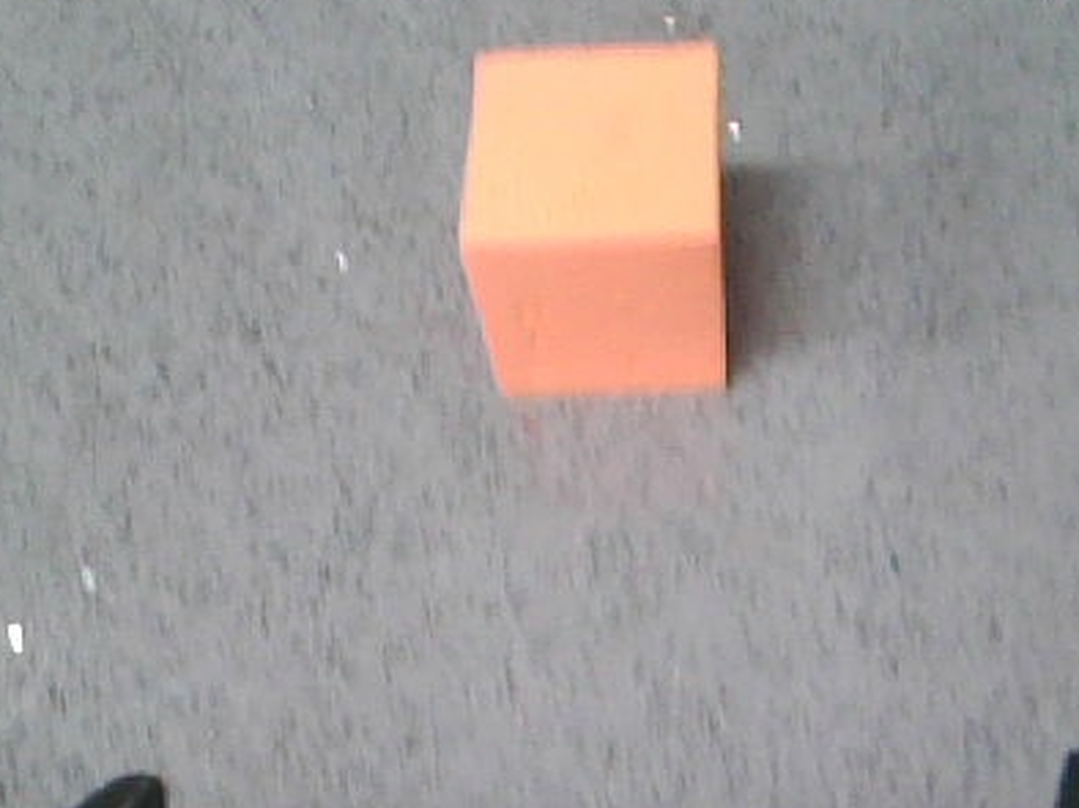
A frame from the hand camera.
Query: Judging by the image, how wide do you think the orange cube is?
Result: about 58 mm
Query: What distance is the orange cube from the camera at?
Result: about 302 mm
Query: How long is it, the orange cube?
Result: about 85 mm
